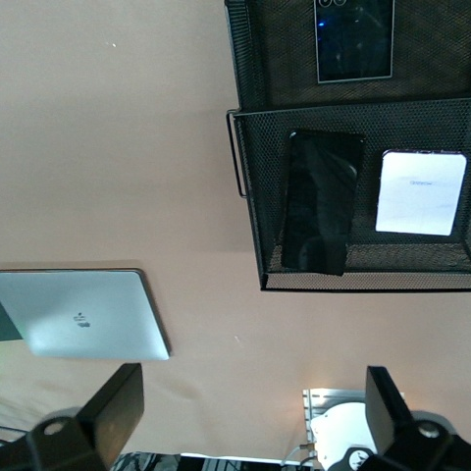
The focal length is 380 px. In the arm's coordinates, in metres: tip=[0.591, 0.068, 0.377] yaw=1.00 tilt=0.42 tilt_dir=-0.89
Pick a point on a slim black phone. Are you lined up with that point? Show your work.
Slim black phone: pixel (325, 159)
Where the gripper would land: (302, 176)
Offset right in the image ≈ 0.021 m
Offset up in the image ≈ 0.018 m
Image right, in the arm's axes = (cos(yaw), sin(yaw)) = (cos(1.00), sin(1.00)) = (0.540, 0.841)
Image up, in the arm's axes = (-sin(yaw), cos(yaw)) = (-0.841, 0.540)
Move = offset right · image right + offset up · image up = 0.021 · (0.540, 0.841) + 0.018 · (-0.841, 0.540) = (-0.004, 0.027) m
Target = tip + move = (0.591, 0.068) + (-0.004, 0.027) = (0.587, 0.095) m
Length of the move = √((-0.004)² + 0.027²) = 0.027 m
Lined up (within 0.02 m)? 0.027 ≥ 0.02, so no
